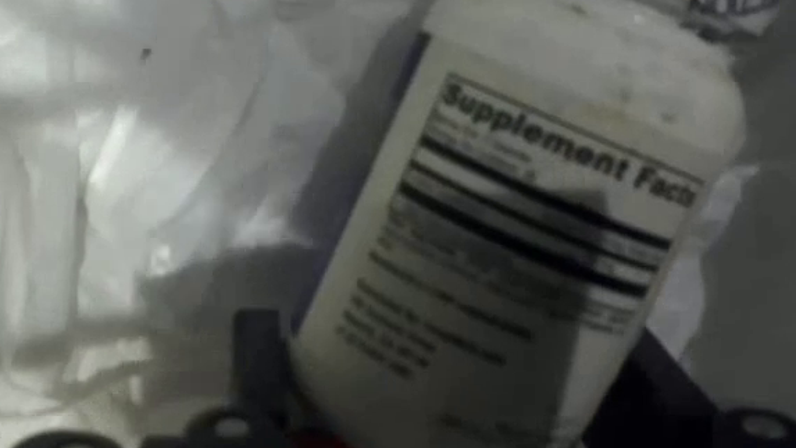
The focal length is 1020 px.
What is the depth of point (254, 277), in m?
0.18
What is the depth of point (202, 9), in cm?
15.9
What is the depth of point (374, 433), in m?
0.14
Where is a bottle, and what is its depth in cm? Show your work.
Position in the image: (563, 138)
Opposite edges: (397, 106), (677, 246)
Apparent span = sqrt((677 - 397)^2 + (246 - 106)^2) = 313 px
Real span: about 4.1 cm
Distance = focal length * real span / apparent span = 1020 * 4.1 / 313 = 13.4 cm
